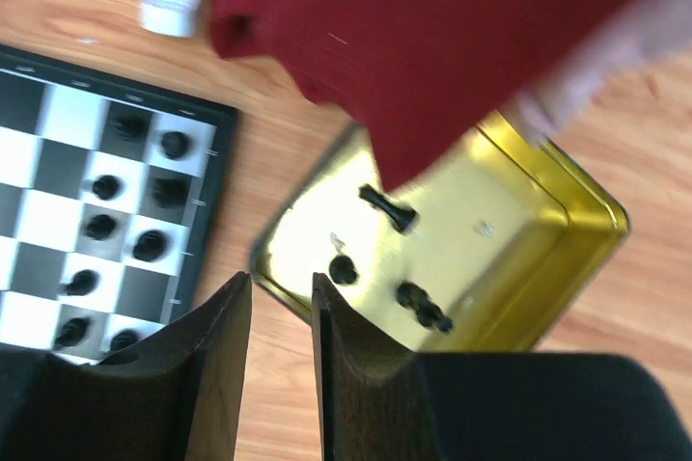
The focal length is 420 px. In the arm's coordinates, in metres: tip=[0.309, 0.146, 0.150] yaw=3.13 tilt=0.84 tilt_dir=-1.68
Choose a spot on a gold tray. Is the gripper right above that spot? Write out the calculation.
Gold tray: pixel (521, 227)
Spot straight below the gripper: (268, 251)
Error right in the image ≈ 0.180 m
Error up in the image ≈ 0.015 m
Image right, in the arm's axes = (cos(yaw), sin(yaw)) = (cos(3.13), sin(3.13)) = (-1.000, 0.012)
Image up, in the arm's axes = (-sin(yaw), cos(yaw)) = (-0.012, -1.000)
Move = error right × image right + error up × image up = 0.180 × (-1.000, 0.012) + 0.015 × (-0.012, -1.000) = (-0.180, -0.013) m
Target = tip + move = (0.309, 0.146) + (-0.180, -0.013) = (0.129, 0.133) m
Distance to move = √((-0.180)² + (-0.013)²) = 0.180 m
Lined up (within 0.02 m)? 0.180 ≥ 0.02, so no
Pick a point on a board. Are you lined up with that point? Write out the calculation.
Board: pixel (61, 161)
Spot straight below the gripper: (268, 251)
Error right in the image ≈ -0.124 m
Error up in the image ≈ 0.056 m
Image right, in the arm's axes = (cos(yaw), sin(yaw)) = (cos(3.13), sin(3.13)) = (-1.000, 0.012)
Image up, in the arm's axes = (-sin(yaw), cos(yaw)) = (-0.012, -1.000)
Move = error right × image right + error up × image up = -0.124 × (-1.000, 0.012) + 0.056 × (-0.012, -1.000) = (0.123, -0.057) m
Target = tip + move = (0.309, 0.146) + (0.123, -0.057) = (0.432, 0.089) m
Distance to move = √(0.123² + (-0.057)²) = 0.136 m
Lined up (within 0.02 m)? 0.136 ≥ 0.02, so no
